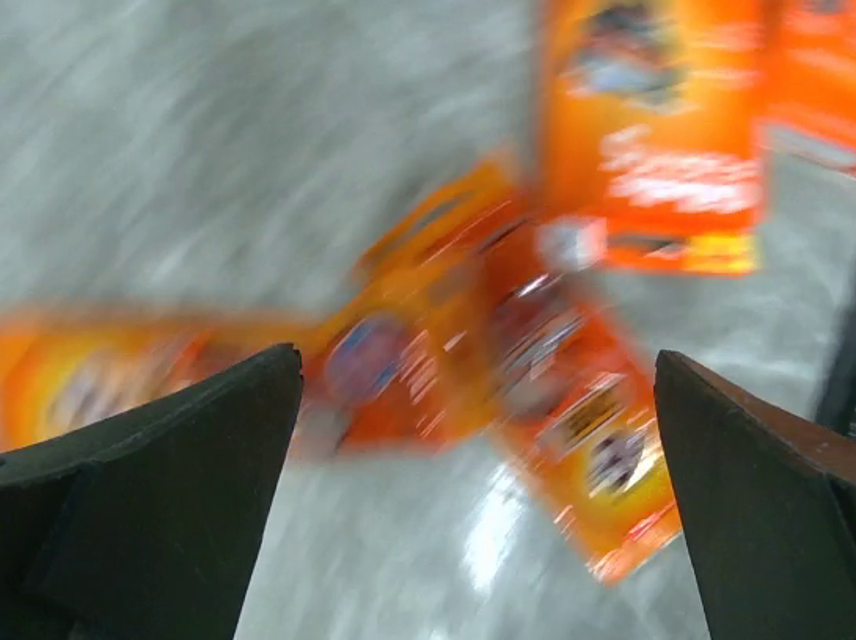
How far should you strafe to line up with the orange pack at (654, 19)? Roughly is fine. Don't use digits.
Seven centimetres right
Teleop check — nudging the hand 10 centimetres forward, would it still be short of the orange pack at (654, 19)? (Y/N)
Y
